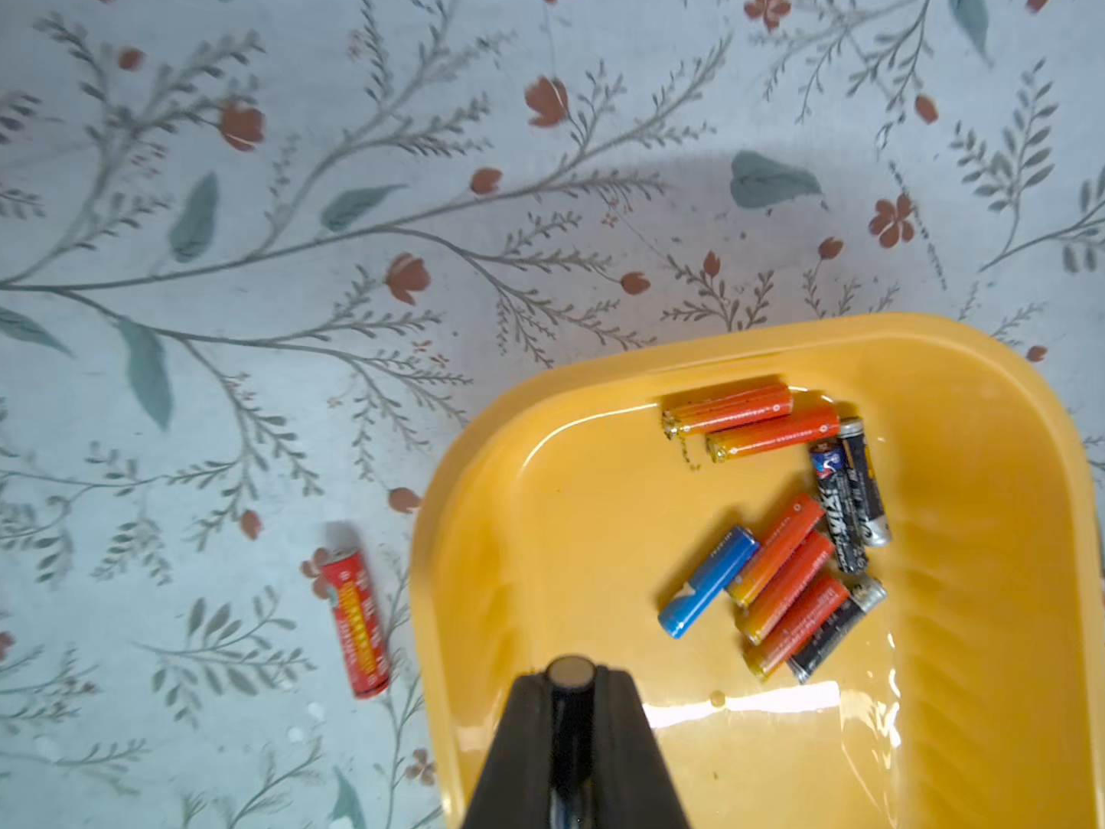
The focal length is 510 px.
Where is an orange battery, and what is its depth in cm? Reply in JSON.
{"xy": [801, 517], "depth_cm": 17.9}
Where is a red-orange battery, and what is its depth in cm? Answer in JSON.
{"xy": [368, 667], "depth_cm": 18.3}
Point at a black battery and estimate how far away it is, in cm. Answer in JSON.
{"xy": [827, 456], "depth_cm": 17.7}
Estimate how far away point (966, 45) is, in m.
0.17
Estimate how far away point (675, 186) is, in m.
0.18
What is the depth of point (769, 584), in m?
0.18
